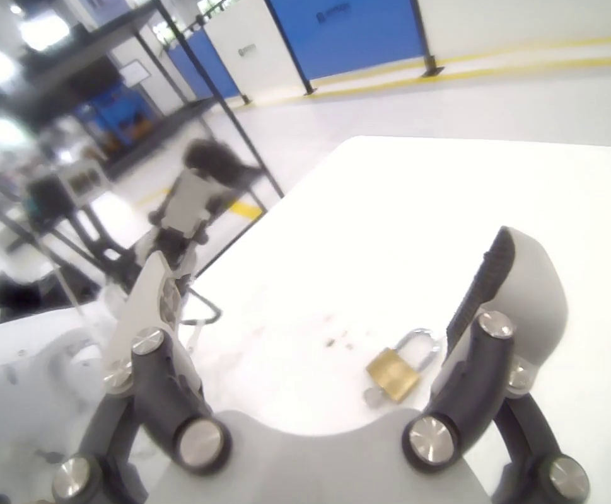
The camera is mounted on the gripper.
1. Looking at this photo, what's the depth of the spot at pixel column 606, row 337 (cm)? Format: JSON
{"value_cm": 23}
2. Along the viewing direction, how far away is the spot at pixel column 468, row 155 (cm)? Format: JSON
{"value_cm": 46}
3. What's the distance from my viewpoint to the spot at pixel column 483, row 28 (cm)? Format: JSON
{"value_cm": 175}
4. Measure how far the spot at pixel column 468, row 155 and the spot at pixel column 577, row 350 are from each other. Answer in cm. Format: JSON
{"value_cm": 33}
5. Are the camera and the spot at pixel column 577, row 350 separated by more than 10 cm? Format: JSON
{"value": true}
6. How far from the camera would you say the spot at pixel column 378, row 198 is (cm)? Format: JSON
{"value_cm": 50}
